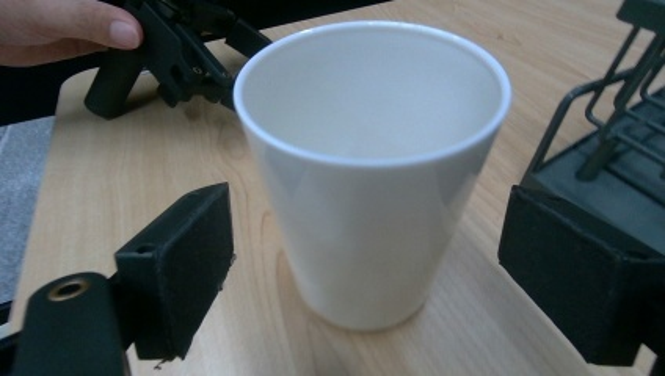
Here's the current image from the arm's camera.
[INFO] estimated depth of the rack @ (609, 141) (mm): 156
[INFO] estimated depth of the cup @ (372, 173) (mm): 71
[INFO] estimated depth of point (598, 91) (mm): 155
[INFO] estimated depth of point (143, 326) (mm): 64
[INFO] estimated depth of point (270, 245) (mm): 179
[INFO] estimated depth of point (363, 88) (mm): 132
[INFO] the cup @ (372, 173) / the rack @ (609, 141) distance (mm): 148
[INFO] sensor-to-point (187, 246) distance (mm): 70
